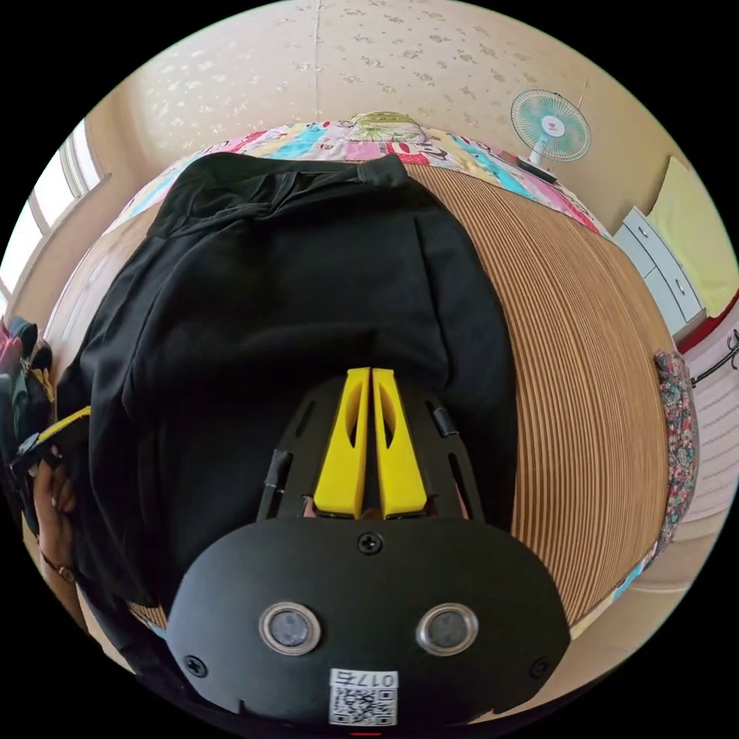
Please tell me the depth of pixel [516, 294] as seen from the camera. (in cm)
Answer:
23cm
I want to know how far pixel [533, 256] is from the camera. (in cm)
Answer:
27cm
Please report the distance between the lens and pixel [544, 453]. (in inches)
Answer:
6in
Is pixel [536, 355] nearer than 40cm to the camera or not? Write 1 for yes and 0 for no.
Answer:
1
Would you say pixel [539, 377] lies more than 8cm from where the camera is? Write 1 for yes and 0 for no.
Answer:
1
